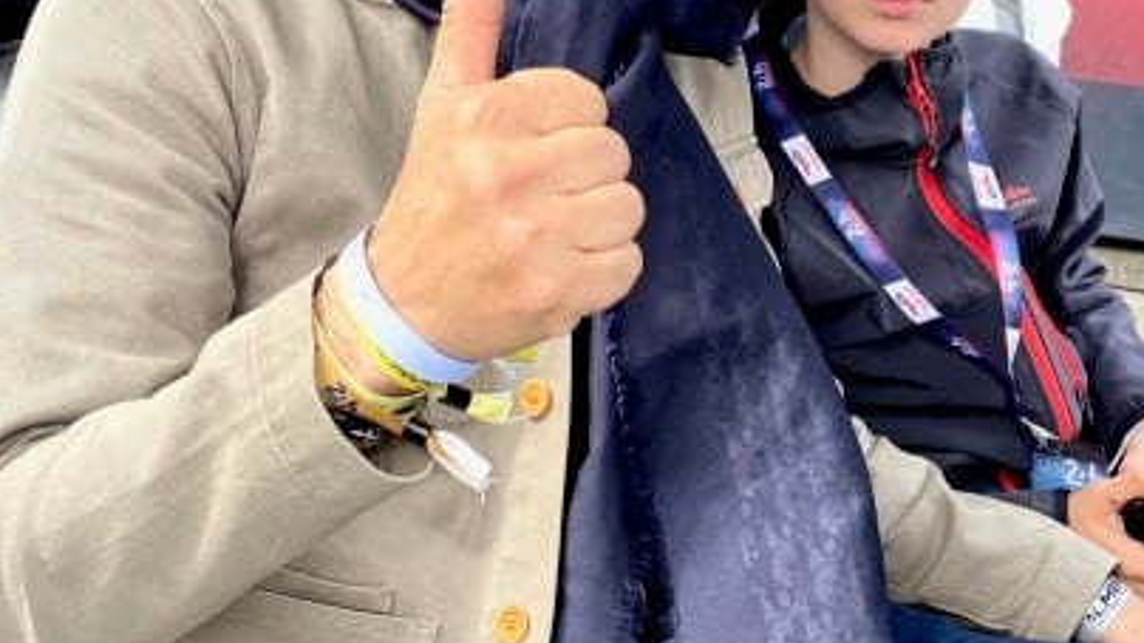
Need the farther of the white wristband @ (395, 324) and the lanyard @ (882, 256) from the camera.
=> the lanyard
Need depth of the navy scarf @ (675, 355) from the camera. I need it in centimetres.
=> Roughly 147.4 centimetres from the viewpoint.
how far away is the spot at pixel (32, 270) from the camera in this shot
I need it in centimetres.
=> Approximately 132.2 centimetres.
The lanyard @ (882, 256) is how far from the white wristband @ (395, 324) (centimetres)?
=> My estimate is 67.1 centimetres.
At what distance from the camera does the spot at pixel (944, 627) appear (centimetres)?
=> I'd say 167.6 centimetres.
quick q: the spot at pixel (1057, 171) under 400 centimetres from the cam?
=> Yes
